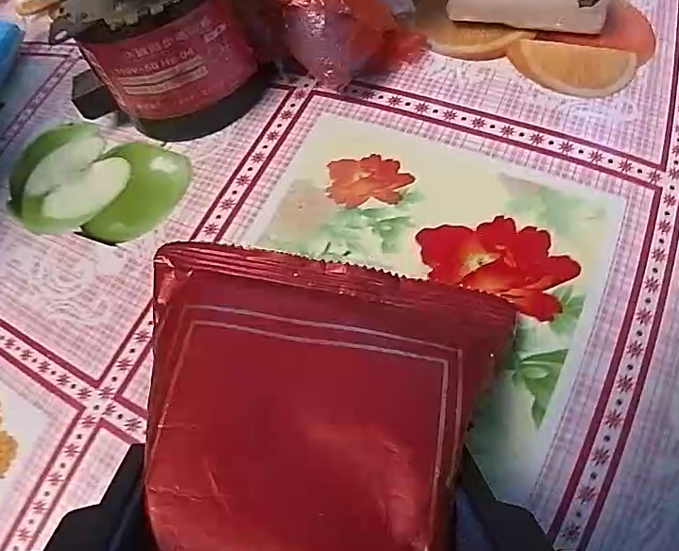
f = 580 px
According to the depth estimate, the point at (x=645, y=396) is 12.4 centimetres from the camera.
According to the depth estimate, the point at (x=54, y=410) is 14.7 centimetres from the camera.
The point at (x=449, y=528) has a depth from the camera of 9.5 centimetres.
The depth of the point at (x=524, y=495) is 11.9 centimetres.
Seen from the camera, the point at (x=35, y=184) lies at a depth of 19.6 centimetres.
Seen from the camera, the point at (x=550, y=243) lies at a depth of 14.8 centimetres.
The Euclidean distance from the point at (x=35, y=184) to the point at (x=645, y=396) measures 21.1 centimetres.
